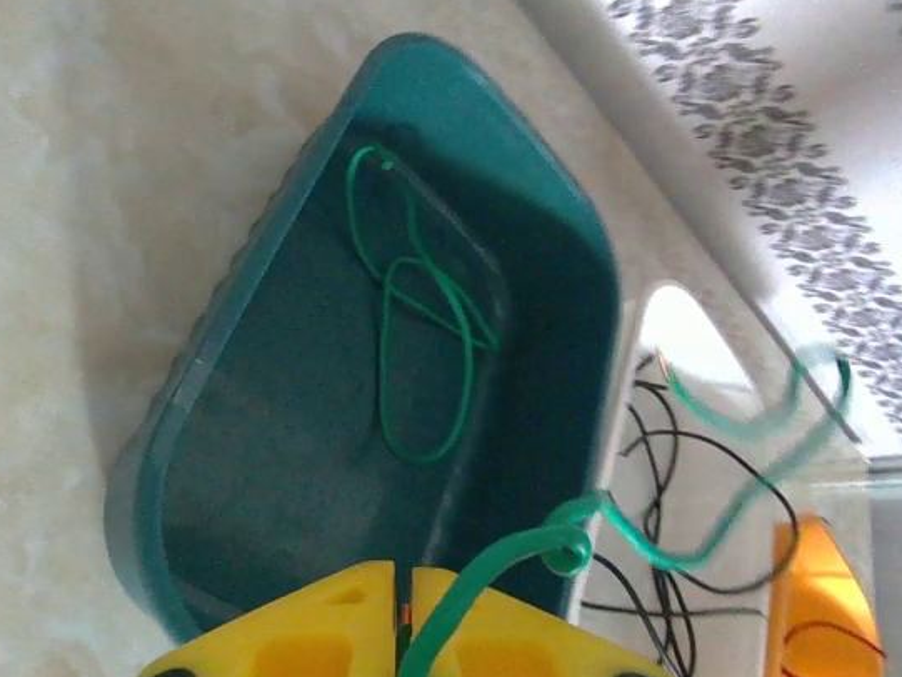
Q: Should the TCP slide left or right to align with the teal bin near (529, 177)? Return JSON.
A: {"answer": "right"}
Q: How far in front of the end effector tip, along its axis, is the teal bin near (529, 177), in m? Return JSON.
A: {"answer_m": 0.241}
